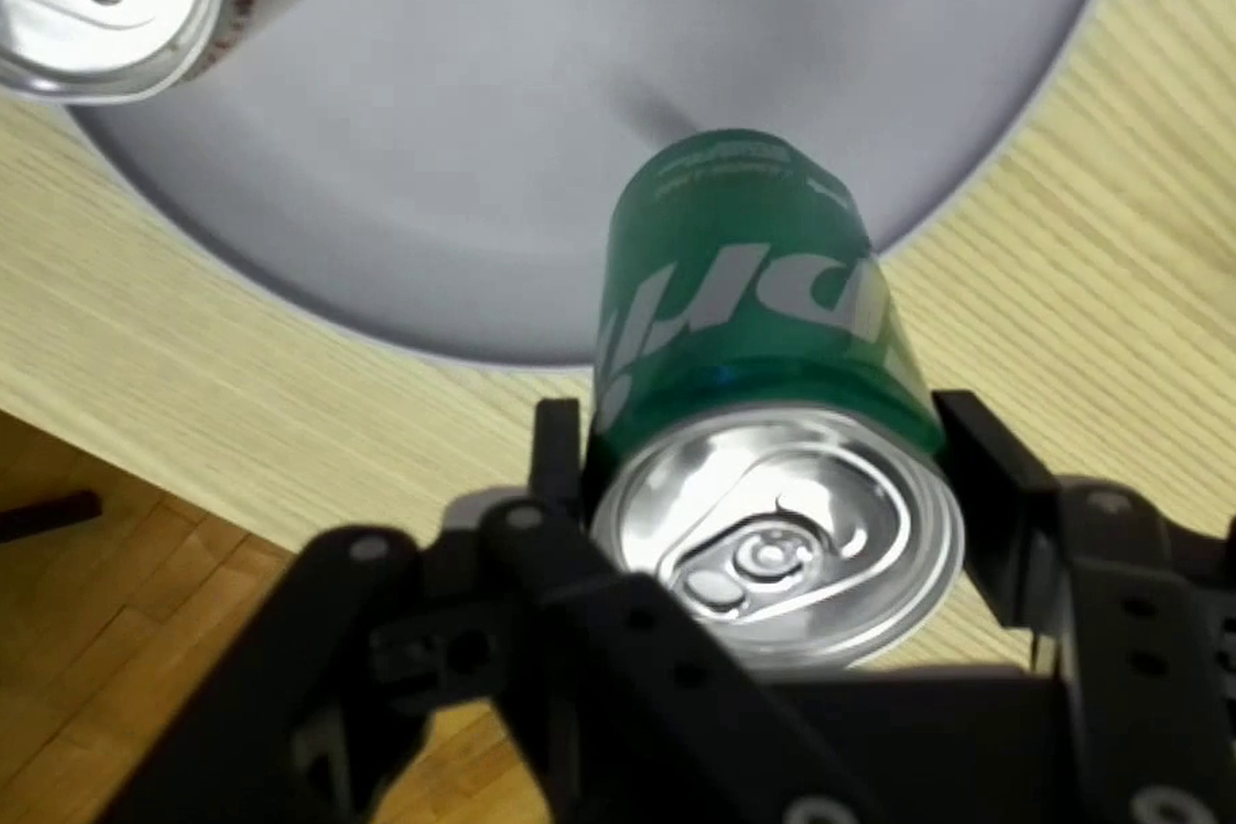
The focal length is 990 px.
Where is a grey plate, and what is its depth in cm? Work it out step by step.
Position in the image: (574, 8)
Edges: (74, 118), (1017, 118)
Span in pixels = 1017 - 74 = 943 px
Real span ≈ 23.8 cm
Distance = focal length · real span / span in pixels = 990 · 23.8 / 943 = 25.0 cm
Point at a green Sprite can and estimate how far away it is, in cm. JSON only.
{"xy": [778, 505], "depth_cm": 14.4}
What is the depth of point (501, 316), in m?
0.28
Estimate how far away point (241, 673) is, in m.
0.10
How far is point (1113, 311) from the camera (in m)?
0.28
